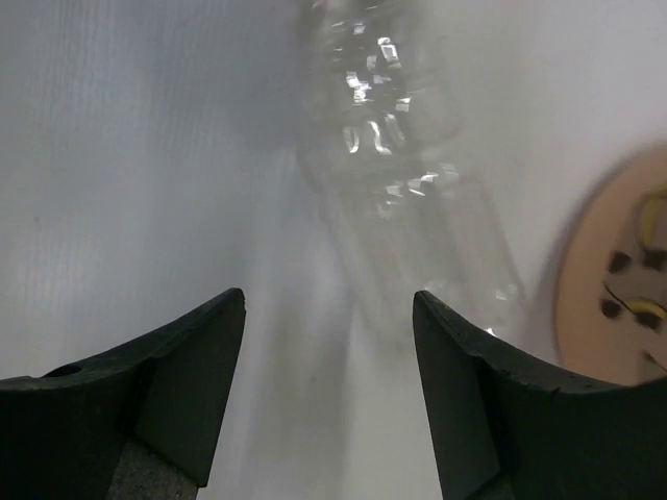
The gap between the jaw tips and the bottle at 406,177 is about 0.094 meters.
